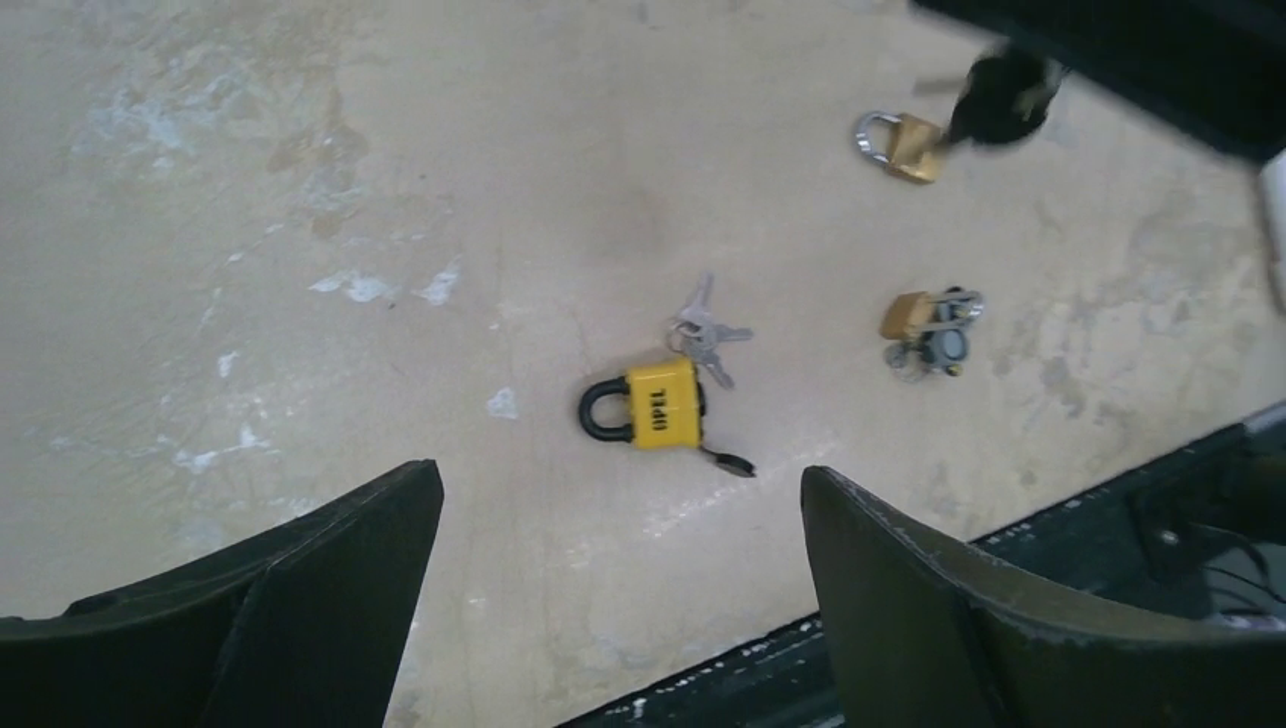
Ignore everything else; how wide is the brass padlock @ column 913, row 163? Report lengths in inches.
1.5
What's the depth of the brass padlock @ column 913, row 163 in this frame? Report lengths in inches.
15.9
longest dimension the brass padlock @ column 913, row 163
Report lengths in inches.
2.2
